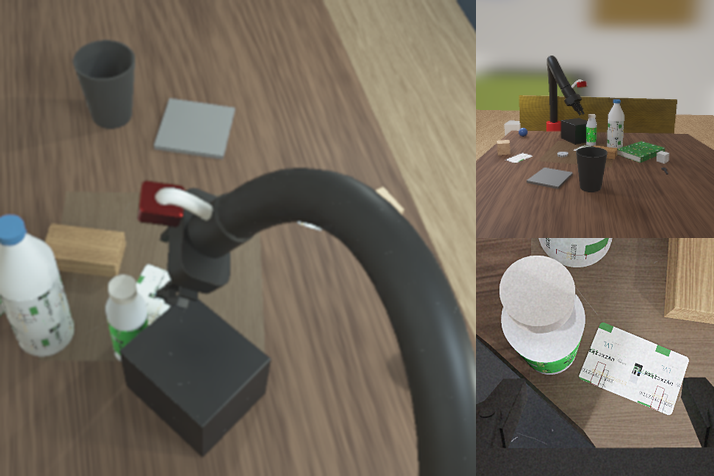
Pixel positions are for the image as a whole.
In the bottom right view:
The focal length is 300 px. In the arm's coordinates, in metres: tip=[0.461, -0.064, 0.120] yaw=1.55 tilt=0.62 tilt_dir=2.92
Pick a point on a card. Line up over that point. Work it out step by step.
Card: pixel (635, 368)
Going straight down, the gripper lands at: (581, 395)
Error right in the picture ~ 0.048 m
Error up in the picture ~ 0.023 m
Picture right, in the arm's axes = (cos(yaw), sin(yaw)) = (cos(1.55), sin(1.55)) = (0.021, 1.000)
Picture up, in the arm's axes = (-sin(yaw), cos(yaw)) = (-1.000, 0.021)
Move = error right * picture right + error up * picture up = 0.048 * (0.021, 1.000) + 0.023 * (-1.000, 0.021) = (-0.022, 0.048) m
Target = tip + move = (0.461, -0.064) + (-0.022, 0.048) = (0.439, -0.016) m
Length of the move = sqrt((-0.022)**2 + 0.048**2) = 0.053 m
Lined up to begin with (within 0.02 m)? 0.053 >= 0.02, so no
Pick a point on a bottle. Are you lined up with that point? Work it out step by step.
Bottle: pixel (541, 311)
Going straight down, the gripper lands at: (581, 395)
Error right in the picture ~ -0.025 m
Error up in the picture ~ 0.031 m
Picture right, in the arm's axes = (cos(yaw), sin(yaw)) = (cos(1.55), sin(1.55)) = (0.021, 1.000)
Picture up, in the arm's axes = (-sin(yaw), cos(yaw)) = (-1.000, 0.021)
Move = error right * picture right + error up * picture up = -0.025 * (0.021, 1.000) + 0.031 * (-1.000, 0.021) = (-0.032, -0.024) m
Target = tip + move = (0.461, -0.064) + (-0.032, -0.024) = (0.429, -0.088) m
Length of the move = sqrt((-0.032)**2 + (-0.024)**2) = 0.040 m
Lined up (within 0.02 m)? 0.040 >= 0.02, so no
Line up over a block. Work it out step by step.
Block: pixel (701, 265)
Going straight down, the gripper lands at: (581, 395)
Error right in the picture ~ 0.102 m
Error up in the picture ~ 0.108 m
Picture right, in the arm's axes = (cos(yaw), sin(yaw)) = (cos(1.55), sin(1.55)) = (0.021, 1.000)
Picture up, in the arm's axes = (-sin(yaw), cos(yaw)) = (-1.000, 0.021)
Move = error right * picture right + error up * picture up = 0.102 * (0.021, 1.000) + 0.108 * (-1.000, 0.021) = (-0.106, 0.104) m
Target = tip + move = (0.461, -0.064) + (-0.106, 0.104) = (0.355, 0.040) m
Length of the move = sqrt((-0.106)**2 + 0.104**2) = 0.148 m
Lined up to begin with (within 0.02 m)? 0.148 >= 0.02, so no
